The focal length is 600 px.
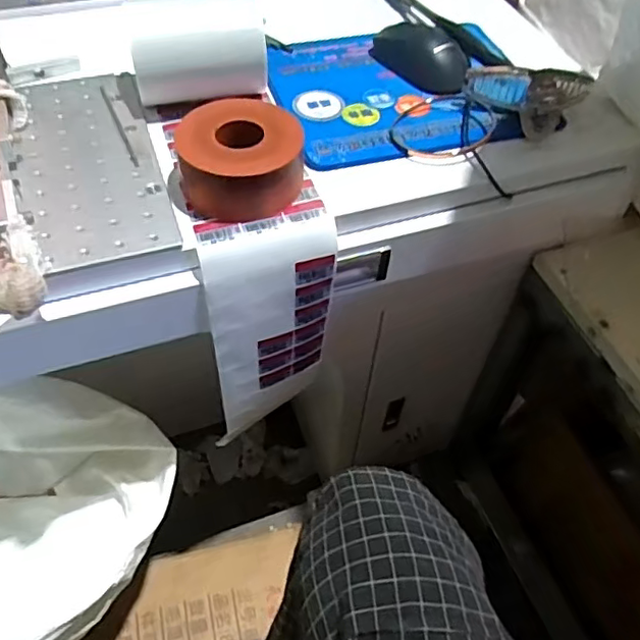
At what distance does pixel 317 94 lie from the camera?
1.890 ft

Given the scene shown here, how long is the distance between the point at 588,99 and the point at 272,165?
34.2 centimetres

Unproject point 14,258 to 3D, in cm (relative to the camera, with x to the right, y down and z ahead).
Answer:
(-20.2, -4.1, 39.5)

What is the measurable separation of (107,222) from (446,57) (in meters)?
0.363

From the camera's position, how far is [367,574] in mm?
380

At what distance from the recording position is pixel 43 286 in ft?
1.313

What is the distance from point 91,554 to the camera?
24.40 inches

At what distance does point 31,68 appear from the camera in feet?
1.882

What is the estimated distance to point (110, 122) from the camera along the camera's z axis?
522 millimetres

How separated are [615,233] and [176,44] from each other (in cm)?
44.8

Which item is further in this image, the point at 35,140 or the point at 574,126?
the point at 574,126

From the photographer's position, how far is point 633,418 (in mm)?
548

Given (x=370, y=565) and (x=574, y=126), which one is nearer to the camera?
(x=370, y=565)

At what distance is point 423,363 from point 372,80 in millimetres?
436

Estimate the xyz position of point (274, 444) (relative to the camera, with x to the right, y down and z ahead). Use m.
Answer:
(-0.085, 0.234, 1.121)

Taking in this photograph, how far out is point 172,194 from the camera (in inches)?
18.99

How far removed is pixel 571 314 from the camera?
0.595 meters

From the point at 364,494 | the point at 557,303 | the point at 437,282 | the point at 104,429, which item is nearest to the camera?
the point at 364,494

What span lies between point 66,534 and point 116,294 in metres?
0.352

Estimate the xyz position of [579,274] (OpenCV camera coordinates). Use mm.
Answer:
(256, -45, 589)

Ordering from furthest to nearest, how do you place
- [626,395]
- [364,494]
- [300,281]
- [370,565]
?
[626,395] > [300,281] > [364,494] > [370,565]

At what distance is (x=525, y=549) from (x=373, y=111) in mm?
671

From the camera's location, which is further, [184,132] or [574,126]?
[574,126]
